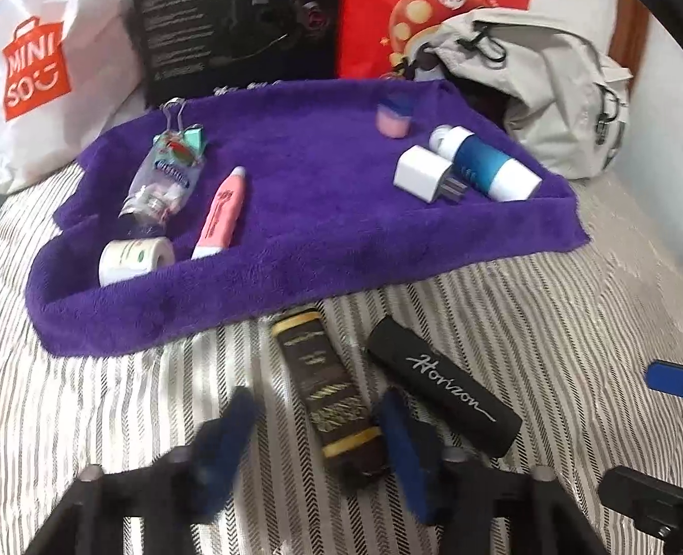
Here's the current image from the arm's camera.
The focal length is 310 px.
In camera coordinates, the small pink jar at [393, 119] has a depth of 23.6 centimeters.
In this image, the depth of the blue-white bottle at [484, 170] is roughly 19.4 centimeters.
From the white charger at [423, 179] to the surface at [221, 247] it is 12.5 centimeters.
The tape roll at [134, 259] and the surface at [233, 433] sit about 8.9 centimeters from each other.
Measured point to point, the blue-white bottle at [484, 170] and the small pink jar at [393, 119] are 8.9 centimeters apart.
